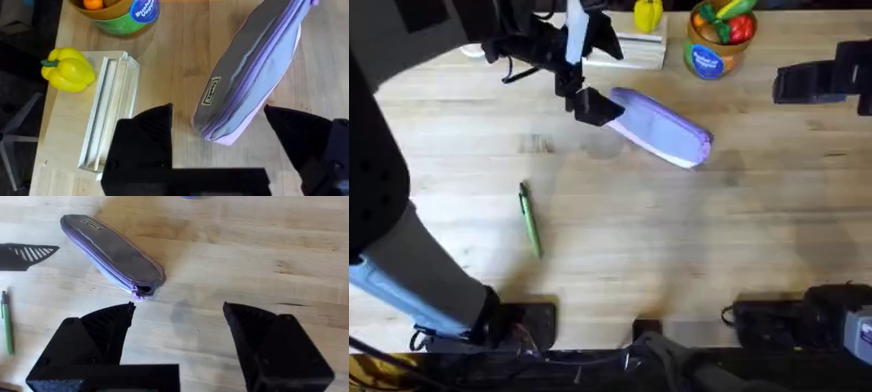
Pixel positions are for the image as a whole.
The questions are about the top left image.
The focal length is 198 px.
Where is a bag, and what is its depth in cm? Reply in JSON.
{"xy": [251, 65], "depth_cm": 20.5}
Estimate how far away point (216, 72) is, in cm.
25.4
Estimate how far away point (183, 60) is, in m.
0.34
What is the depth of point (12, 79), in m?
1.49
